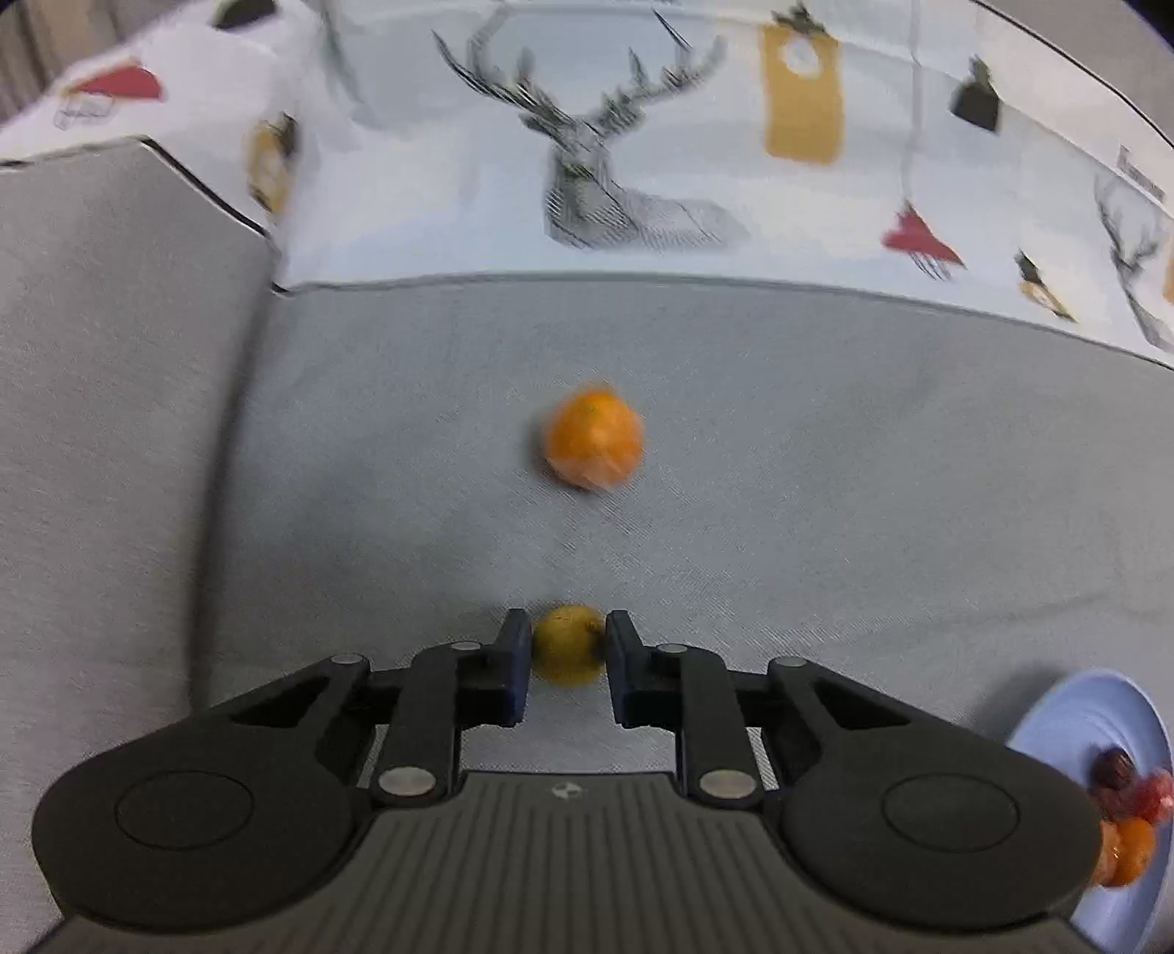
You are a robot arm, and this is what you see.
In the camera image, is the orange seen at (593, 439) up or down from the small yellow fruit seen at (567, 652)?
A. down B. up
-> B. up
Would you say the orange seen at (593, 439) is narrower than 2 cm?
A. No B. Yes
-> A. No
